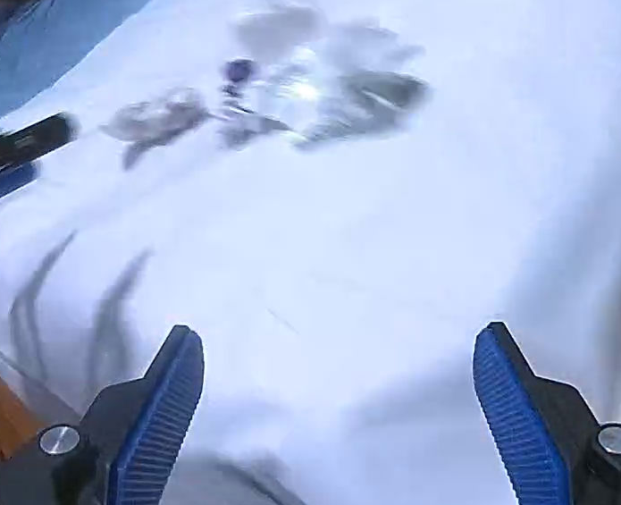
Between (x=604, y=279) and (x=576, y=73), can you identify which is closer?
(x=604, y=279)

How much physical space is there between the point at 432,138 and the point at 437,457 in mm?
201

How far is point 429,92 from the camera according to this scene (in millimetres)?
377

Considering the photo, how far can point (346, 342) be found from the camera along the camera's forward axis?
0.896ft

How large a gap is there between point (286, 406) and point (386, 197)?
5.45 inches

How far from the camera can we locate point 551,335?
266 millimetres

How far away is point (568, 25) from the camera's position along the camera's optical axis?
375 mm

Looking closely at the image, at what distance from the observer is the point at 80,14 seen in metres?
1.201

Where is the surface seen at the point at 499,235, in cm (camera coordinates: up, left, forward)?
(0.8, -10.3, 28.7)

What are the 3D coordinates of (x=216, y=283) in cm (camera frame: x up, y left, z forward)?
(-2.0, 5.8, 33.7)

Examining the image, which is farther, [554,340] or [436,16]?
[436,16]

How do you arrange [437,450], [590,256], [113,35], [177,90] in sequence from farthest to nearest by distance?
[113,35]
[177,90]
[590,256]
[437,450]

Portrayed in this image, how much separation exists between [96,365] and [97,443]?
28.9 cm

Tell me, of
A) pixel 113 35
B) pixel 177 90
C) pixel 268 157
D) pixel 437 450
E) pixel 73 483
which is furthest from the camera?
pixel 113 35

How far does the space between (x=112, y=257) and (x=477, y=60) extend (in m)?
0.320

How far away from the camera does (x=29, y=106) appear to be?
2.771 feet

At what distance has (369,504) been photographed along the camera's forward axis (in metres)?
0.226

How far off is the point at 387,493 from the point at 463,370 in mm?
69

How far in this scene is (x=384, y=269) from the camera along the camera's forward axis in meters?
0.293

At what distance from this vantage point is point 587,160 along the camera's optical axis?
0.309 metres

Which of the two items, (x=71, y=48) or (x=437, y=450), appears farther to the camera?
(x=71, y=48)

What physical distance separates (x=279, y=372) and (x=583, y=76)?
11.42 inches

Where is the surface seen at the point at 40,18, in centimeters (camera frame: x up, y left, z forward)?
(71.5, 86.7, 146.0)
